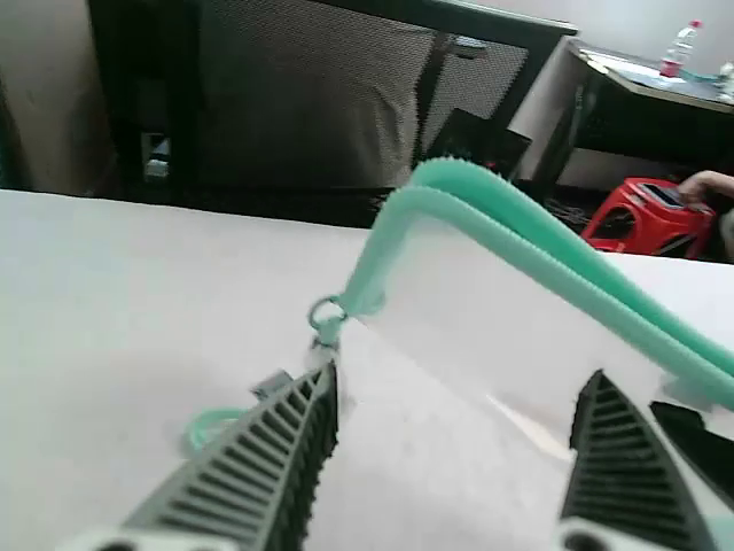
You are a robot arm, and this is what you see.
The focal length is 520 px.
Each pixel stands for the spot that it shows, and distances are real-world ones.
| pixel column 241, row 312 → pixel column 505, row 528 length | 24.5cm |
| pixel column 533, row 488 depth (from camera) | 31.9cm |
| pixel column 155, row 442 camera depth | 31.2cm |
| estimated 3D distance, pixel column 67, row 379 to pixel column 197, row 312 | 10.1cm |
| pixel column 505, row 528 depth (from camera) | 29.6cm |
